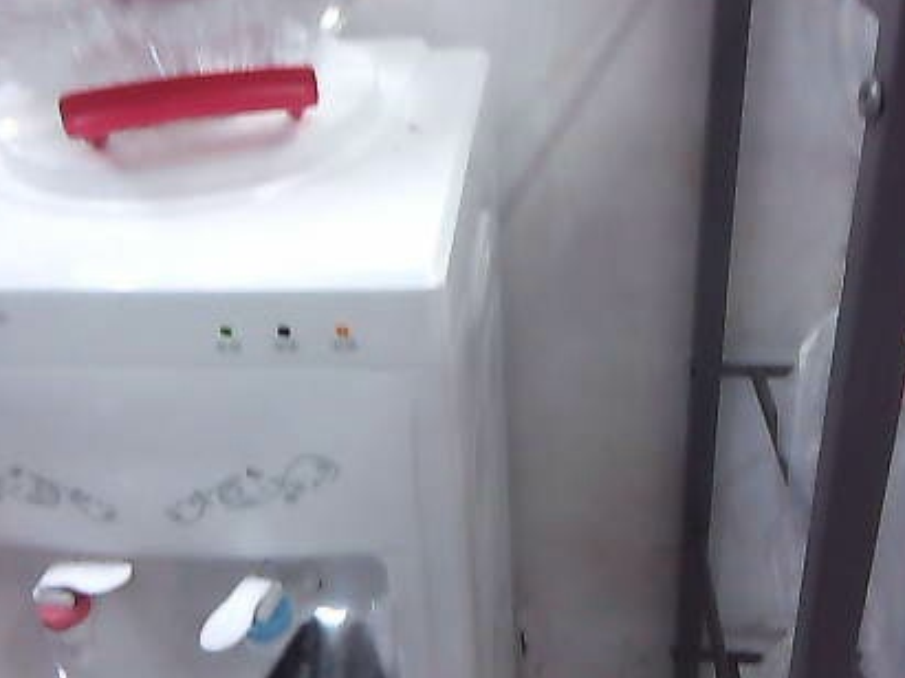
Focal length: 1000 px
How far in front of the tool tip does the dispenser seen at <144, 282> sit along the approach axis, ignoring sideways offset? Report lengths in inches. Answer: 10.8 inches from the fingertips.
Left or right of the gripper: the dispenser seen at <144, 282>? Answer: I'm going with left.
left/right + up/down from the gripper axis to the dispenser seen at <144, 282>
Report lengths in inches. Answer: Go 4.2 inches left and 5.5 inches down.
